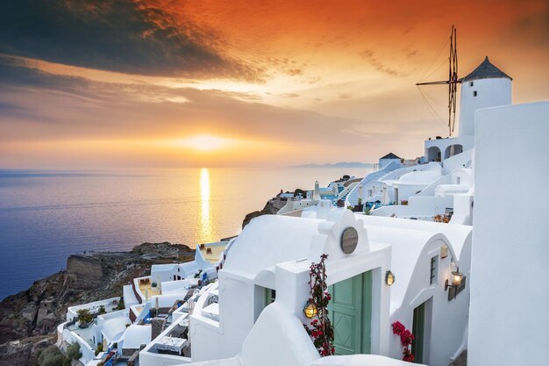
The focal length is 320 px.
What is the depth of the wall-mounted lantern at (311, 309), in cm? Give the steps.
Edge pixels: (310, 300), (310, 318)
Physical size ≈ 28.2 cm
Size in pixels = 318 - 300 = 18 px
Depth = focal length · physical size / size in pixels = 320 · 28.2 / 18 = 501.3 cm
